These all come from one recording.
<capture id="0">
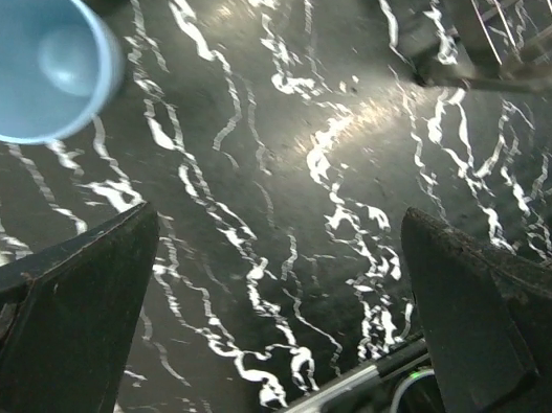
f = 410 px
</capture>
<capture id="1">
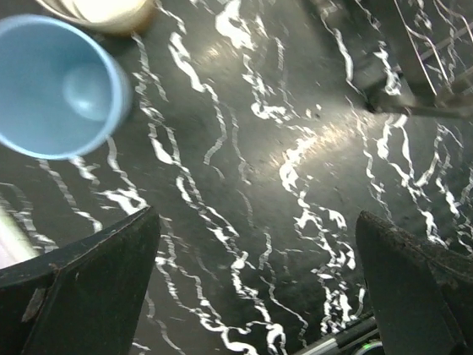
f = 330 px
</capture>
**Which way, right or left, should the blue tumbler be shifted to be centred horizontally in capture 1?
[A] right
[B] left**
[A]

